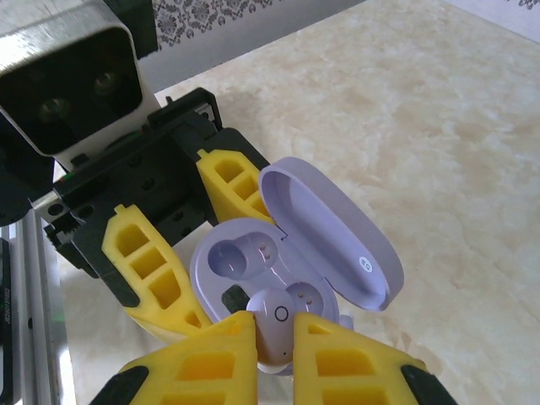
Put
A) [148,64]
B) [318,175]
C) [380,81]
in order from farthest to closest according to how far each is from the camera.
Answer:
[148,64]
[380,81]
[318,175]

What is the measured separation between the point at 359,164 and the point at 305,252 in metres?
0.295

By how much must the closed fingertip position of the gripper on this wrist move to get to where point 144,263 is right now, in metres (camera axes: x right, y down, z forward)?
(-0.047, -0.014, 0.029)

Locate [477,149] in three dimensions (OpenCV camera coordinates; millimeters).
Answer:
(241, -65, 381)

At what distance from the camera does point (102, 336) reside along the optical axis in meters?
0.323

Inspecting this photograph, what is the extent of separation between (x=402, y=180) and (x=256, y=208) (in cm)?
28.4

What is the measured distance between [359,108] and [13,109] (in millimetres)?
421

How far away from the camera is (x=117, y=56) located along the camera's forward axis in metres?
0.101

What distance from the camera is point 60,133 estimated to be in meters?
0.109

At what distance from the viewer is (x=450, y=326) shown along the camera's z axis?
11.05 inches

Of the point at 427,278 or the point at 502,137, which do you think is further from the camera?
the point at 502,137

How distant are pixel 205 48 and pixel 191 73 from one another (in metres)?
0.051

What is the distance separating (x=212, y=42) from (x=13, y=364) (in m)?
0.540

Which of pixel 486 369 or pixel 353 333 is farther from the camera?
pixel 486 369

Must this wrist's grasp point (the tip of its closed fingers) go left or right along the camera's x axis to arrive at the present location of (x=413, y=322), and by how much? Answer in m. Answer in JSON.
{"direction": "right", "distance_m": 0.124}

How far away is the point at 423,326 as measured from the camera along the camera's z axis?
28.4cm

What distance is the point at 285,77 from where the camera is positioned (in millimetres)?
517

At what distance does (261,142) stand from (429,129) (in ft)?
0.697

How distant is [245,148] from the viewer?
0.480 feet

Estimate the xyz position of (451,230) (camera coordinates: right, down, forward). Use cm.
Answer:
(18.2, 2.5, 33.0)

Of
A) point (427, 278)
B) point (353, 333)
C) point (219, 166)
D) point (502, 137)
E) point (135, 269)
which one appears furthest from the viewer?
point (502, 137)

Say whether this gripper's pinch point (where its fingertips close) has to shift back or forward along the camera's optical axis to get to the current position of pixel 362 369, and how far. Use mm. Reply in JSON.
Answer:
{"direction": "back", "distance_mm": 25}

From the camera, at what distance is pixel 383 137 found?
0.414 meters

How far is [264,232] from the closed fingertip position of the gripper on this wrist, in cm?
4.1

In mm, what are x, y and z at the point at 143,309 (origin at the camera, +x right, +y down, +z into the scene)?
(-44, 36, 114)

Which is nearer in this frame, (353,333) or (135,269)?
(353,333)

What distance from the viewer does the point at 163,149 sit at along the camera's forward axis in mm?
150
